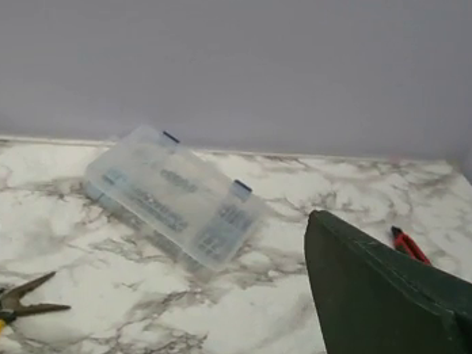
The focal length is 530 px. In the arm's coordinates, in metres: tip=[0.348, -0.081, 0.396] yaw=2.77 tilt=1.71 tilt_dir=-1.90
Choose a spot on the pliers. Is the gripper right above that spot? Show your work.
Pliers: pixel (8, 311)
Spot straight below the gripper: below the picture
Offset right in the picture: about -0.042 m
Offset up in the picture: about 0.185 m
Picture right, in the arm's axes = (cos(yaw), sin(yaw)) = (cos(2.77), sin(2.77)) = (-0.932, 0.363)
Picture up, in the arm's axes = (-sin(yaw), cos(yaw)) = (-0.363, -0.932)
Move = offset right * picture right + offset up * picture up = -0.042 * (-0.932, 0.363) + 0.185 * (-0.363, -0.932) = (-0.028, -0.188) m
New position = tip + move = (0.348, -0.081) + (-0.028, -0.188) = (0.320, -0.269) m
Distance to move = sqrt((-0.028)^2 + (-0.188)^2) = 0.190 m
Lined up (within 0.02 m)? 0.190 >= 0.02, so no
